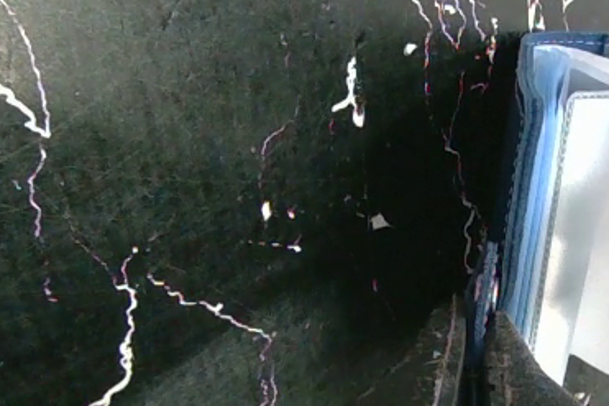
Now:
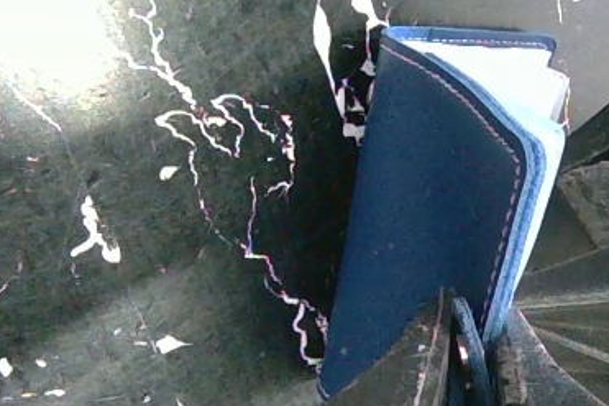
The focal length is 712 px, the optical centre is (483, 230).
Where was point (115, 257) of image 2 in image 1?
[360, 121]
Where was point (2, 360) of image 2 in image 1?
[265, 203]
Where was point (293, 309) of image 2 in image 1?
[466, 213]
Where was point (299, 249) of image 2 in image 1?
[480, 153]
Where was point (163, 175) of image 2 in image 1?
[406, 50]
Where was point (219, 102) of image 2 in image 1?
out of view
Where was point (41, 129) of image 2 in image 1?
out of view
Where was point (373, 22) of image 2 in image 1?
out of view
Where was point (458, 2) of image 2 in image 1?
out of view
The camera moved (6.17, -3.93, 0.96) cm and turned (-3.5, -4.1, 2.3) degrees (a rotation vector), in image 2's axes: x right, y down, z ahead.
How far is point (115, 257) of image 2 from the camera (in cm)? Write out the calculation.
In image 1: (360, 121)
Lens distortion: small
Without the rotation = (360, 121) rotated by (3.5, 4.1, -2.3) degrees = (406, 81)
Disparity in x = 406 - 115 = 291 px
Pixels from centre = 406 - 483 = -77 px
Depth = (focal length · move right - pixels from centre · move ahead) / disparity = (712 · 6.17 - (-77) · 0.96) / 291 = (4393.04 - (-73.92)) / 291 = 4466.96 / 291 = 15.4 cm
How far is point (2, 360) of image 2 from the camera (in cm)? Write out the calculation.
In image 1: (265, 203)
Lens distortion: too large to triangulate
Estimated depth ≈ 14.1 cm
